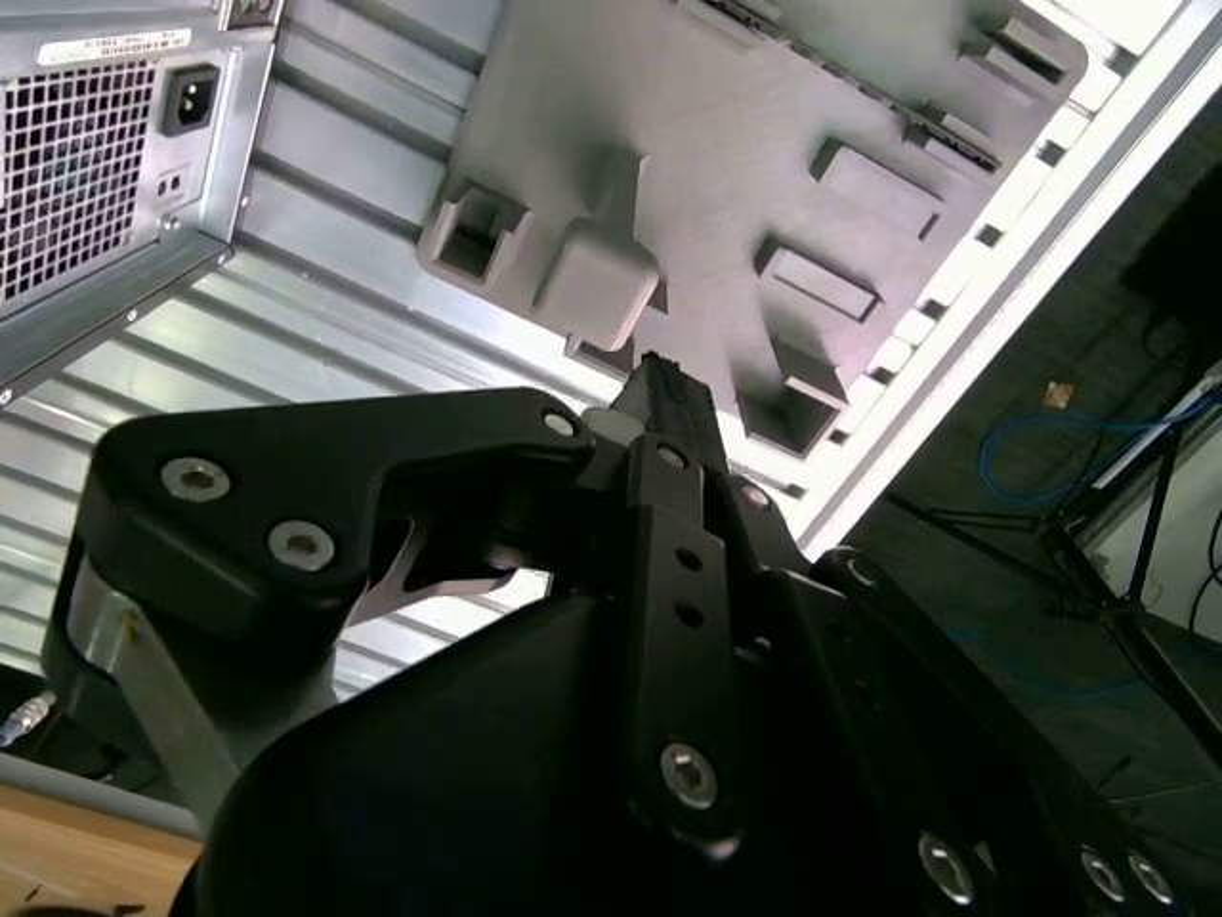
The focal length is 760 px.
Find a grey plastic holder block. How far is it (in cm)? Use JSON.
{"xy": [753, 148], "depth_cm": 31.9}
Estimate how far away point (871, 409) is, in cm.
39.0
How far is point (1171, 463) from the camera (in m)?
1.149
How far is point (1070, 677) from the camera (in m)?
1.645
